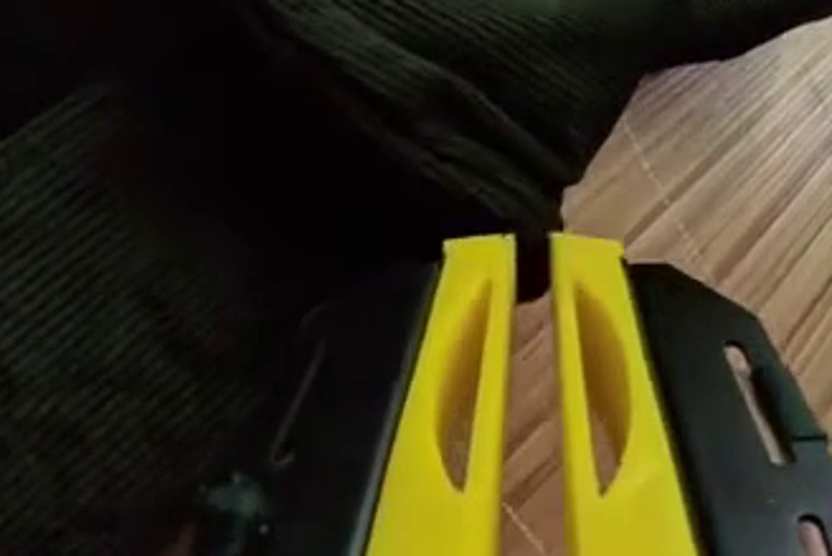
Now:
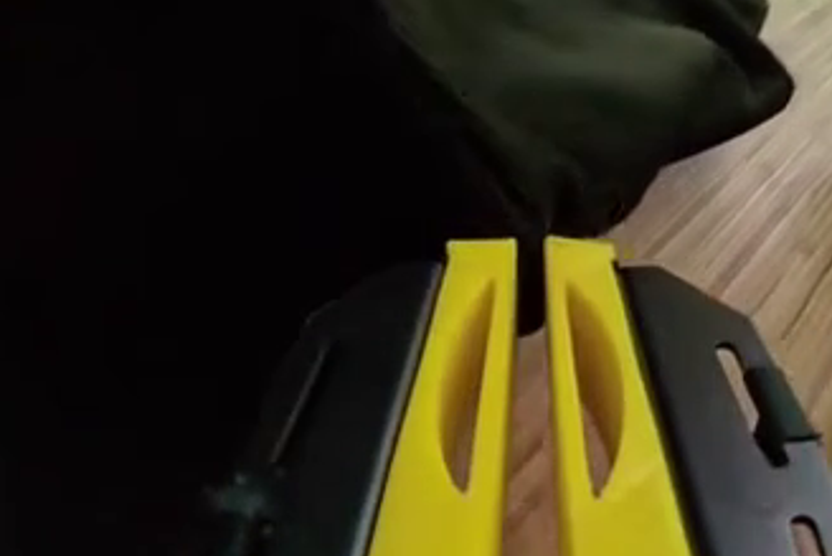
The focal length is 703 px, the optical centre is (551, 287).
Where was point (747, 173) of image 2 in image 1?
[796, 96]
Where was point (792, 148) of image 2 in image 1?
out of view
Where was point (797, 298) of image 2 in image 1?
out of view
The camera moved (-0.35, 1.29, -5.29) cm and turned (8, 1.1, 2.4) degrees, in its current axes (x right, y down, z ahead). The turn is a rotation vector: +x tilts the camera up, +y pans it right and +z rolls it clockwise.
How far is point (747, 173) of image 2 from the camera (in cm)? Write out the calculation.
Same point in image 1: (796, 96)
Lens distortion: too large to triangulate
Depth by eye ≈ 36.8 cm
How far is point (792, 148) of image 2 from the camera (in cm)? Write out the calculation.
Same point in image 1: out of view, so can't triangulate
Depth by eye ≈ 39.8 cm
